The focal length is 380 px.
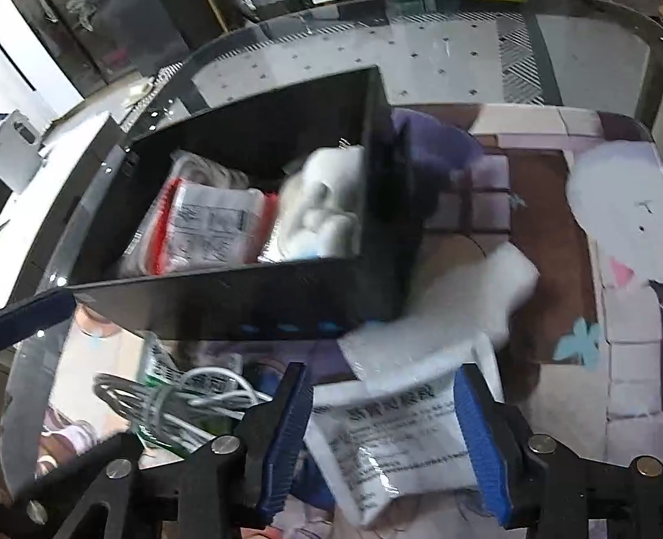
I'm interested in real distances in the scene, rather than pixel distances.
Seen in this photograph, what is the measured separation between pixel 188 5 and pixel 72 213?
151.9cm

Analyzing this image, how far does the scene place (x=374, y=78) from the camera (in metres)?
0.166

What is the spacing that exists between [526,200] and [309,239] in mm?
124

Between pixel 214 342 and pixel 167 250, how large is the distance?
0.060m

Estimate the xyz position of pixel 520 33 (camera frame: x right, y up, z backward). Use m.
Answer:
(0.211, 0.284, -0.338)

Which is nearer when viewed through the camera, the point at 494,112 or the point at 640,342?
the point at 640,342

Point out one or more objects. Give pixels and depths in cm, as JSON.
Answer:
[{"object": "white printed plastic pouch", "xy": [396, 445], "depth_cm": 13.5}]

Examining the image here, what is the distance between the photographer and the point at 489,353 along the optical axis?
13.4 cm

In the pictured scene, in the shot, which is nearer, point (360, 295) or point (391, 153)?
point (360, 295)

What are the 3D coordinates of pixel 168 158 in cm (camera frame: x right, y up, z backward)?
(-11.6, 7.7, -23.8)

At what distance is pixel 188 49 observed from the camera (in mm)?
1714

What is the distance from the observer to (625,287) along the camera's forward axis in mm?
145

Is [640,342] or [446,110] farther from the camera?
[446,110]

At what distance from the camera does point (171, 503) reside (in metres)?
0.065

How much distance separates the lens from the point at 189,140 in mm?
229

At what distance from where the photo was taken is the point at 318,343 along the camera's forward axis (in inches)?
7.40

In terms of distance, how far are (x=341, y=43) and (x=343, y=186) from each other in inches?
14.41

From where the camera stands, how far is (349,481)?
0.441ft
